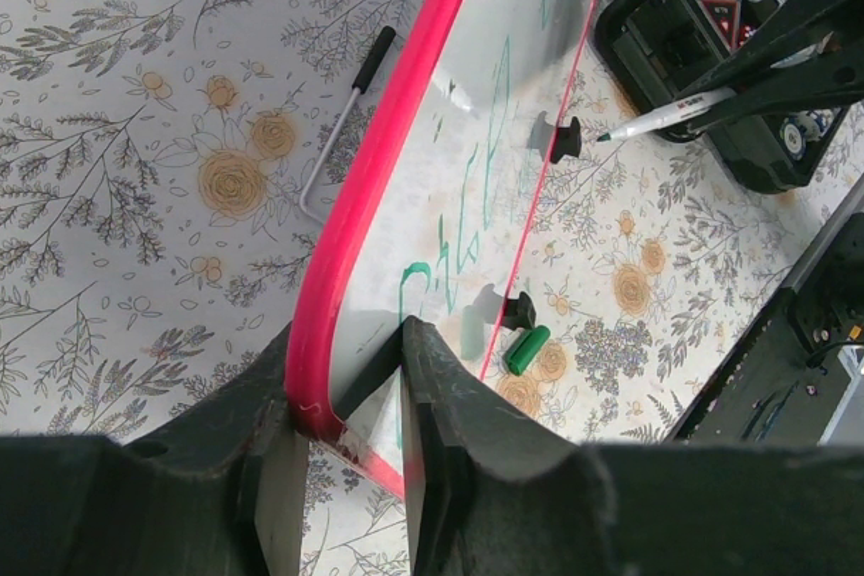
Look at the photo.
Q1. Which side of the fingers is the board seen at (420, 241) on, and how far over in cm?
A1. right 1.3 cm

Q2. Along the approach axis only, how far from the fingertips to the board in cm?
A2. 1.0 cm

Q3. In this wrist-cam shot, is the marker seen at (697, 104) on the left or the right side of the fingers?
a: left
b: right
A3. b

Q4. would 38 cm of forward travel leave the gripper short of the marker seen at (697, 104)
a: Yes
b: No
A4. b

